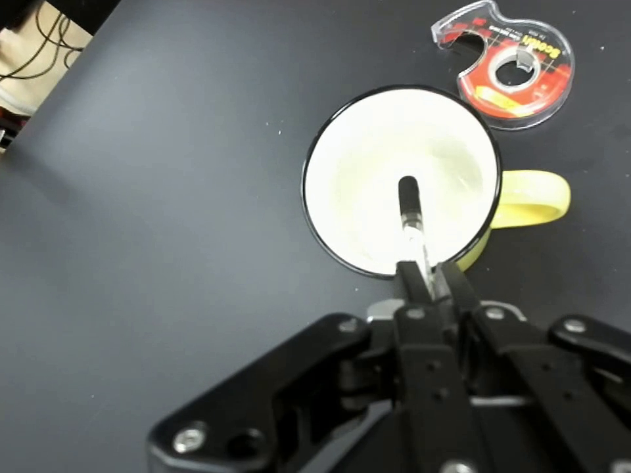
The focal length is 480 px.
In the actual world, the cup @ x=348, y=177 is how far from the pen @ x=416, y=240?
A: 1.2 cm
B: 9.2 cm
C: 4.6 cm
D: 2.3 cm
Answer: C
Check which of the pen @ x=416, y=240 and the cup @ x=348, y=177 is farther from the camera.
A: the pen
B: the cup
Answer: B
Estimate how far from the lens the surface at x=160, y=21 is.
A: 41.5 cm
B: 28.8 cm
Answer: A
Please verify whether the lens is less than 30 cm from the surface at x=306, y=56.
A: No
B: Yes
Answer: A
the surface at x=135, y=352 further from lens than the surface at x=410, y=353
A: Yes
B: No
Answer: A
